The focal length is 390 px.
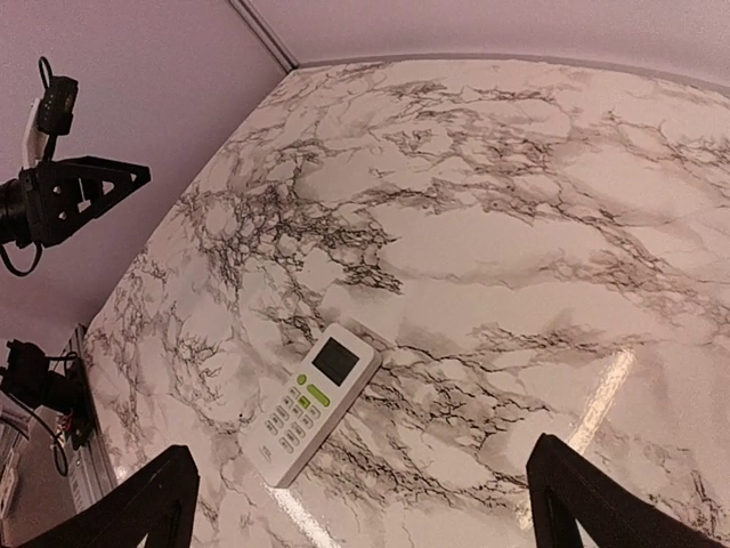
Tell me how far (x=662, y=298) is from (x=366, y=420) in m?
0.227

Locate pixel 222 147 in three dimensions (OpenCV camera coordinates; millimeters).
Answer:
(-256, -237, 704)

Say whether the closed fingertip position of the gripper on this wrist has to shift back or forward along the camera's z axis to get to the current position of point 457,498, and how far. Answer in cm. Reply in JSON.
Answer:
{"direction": "forward", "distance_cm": 12.0}

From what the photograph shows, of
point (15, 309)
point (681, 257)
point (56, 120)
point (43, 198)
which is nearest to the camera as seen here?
point (681, 257)

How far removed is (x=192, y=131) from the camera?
2.374ft

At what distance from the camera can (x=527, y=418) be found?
220mm

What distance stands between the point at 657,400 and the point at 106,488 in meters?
0.584

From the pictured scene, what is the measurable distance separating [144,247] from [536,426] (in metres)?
0.698

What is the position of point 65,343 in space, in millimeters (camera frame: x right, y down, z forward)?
(-617, 152, 669)

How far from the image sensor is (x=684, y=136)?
0.797 ft

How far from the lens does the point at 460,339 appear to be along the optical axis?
272 millimetres

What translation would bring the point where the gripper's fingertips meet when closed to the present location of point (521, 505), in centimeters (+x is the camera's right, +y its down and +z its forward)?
(9.7, 8.8, 9.8)

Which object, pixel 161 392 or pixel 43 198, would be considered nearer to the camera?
pixel 43 198

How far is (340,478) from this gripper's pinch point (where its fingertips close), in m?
0.195

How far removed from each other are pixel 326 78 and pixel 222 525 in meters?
0.661

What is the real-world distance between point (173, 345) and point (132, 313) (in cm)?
17.1

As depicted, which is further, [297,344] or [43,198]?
[297,344]

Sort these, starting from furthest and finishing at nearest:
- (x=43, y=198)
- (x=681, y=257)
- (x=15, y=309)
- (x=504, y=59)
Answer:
1. (x=15, y=309)
2. (x=504, y=59)
3. (x=43, y=198)
4. (x=681, y=257)

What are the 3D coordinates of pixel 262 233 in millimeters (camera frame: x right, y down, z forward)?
(-113, -46, 469)

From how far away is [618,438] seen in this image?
0.597 feet

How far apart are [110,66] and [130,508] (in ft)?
2.575

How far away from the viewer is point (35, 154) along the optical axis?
10.24 inches

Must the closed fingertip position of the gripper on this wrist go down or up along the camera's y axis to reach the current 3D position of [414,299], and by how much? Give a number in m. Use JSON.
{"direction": "up", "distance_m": 0.029}

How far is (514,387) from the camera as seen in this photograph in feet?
0.769

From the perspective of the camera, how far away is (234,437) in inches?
12.99

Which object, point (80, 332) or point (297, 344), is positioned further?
point (80, 332)

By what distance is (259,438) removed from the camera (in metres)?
0.299
